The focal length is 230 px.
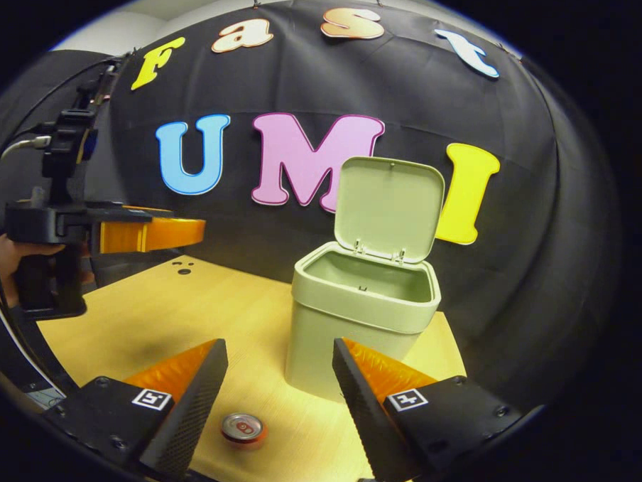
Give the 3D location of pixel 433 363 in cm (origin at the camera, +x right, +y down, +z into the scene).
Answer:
(30.6, 34.1, 44.7)

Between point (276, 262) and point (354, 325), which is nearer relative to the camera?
point (354, 325)

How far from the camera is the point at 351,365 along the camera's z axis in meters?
0.11

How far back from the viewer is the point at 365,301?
0.826 feet

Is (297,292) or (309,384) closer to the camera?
(297,292)

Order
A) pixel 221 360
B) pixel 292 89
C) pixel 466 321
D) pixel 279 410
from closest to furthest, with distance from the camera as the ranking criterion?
pixel 221 360, pixel 279 410, pixel 292 89, pixel 466 321

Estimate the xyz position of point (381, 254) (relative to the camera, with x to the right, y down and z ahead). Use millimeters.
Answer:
(119, 28, 434)

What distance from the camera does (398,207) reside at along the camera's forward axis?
39.4 centimetres

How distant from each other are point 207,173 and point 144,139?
0.34 metres

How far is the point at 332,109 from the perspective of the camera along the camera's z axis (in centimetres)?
50.1

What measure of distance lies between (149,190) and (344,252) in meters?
0.76

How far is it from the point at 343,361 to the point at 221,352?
77mm

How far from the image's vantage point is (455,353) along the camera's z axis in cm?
47.3

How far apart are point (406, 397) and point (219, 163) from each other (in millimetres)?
718

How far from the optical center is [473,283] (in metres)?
0.60

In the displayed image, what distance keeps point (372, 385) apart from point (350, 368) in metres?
0.02

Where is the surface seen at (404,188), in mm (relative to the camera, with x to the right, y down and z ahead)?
(151, -105, 377)

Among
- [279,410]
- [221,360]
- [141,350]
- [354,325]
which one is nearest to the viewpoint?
[221,360]

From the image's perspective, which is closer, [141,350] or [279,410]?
[279,410]

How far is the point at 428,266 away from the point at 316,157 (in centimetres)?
40.3

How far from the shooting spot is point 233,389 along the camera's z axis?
1.056 feet

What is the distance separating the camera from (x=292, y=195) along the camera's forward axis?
623 millimetres

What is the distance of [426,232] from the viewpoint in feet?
1.25
